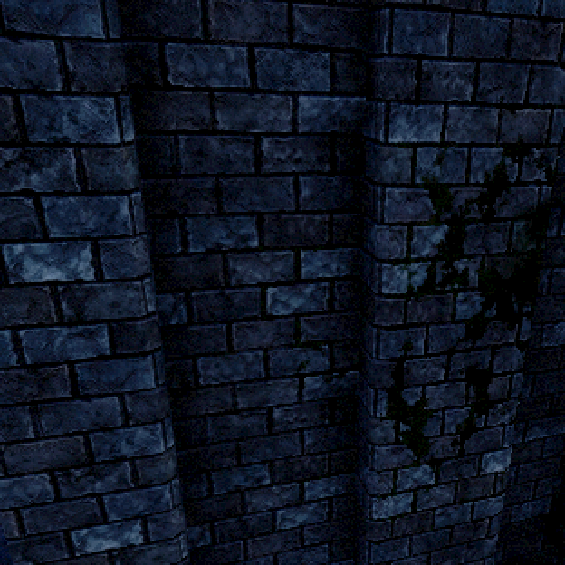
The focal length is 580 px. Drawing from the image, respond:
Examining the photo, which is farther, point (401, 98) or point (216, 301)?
point (216, 301)

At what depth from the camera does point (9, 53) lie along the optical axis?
2395 millimetres

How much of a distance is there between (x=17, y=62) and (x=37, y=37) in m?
0.12

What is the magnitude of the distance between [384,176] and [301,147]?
45 centimetres

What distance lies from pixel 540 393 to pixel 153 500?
101 inches

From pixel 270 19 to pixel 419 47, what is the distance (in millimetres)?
673

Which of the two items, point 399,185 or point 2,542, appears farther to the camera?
point 2,542

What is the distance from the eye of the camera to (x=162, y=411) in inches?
117

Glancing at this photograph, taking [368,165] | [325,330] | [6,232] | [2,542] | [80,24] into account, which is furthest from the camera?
[2,542]

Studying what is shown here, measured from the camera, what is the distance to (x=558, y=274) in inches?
136

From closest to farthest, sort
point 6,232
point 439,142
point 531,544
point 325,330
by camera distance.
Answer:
point 6,232 < point 439,142 < point 325,330 < point 531,544

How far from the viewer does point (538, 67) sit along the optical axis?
108 inches

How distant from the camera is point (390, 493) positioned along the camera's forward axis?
11.1 ft

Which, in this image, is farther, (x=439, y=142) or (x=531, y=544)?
(x=531, y=544)

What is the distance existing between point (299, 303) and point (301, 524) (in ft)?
5.08

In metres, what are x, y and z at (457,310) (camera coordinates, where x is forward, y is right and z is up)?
(3.07, 0.97, -0.16)

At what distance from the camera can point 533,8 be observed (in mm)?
2645

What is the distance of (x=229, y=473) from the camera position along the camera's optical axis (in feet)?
11.4

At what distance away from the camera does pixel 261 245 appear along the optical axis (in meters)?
3.07

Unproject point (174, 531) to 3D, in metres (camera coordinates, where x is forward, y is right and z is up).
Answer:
(3.18, -0.57, -1.38)

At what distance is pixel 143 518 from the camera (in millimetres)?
3112

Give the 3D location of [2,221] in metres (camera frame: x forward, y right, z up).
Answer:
(2.56, -1.07, 0.22)

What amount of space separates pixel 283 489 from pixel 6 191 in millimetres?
2223
